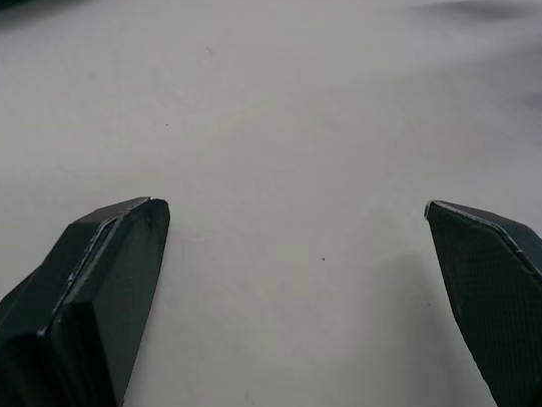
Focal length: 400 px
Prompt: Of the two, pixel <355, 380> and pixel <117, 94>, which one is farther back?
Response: pixel <117, 94>

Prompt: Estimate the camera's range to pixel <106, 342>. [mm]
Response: 62 millimeters

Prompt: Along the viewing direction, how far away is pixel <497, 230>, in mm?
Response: 72 millimeters

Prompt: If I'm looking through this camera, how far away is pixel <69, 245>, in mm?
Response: 66 millimeters

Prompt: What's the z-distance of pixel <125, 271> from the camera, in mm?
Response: 70 millimeters

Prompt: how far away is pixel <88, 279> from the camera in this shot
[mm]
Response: 61 millimeters

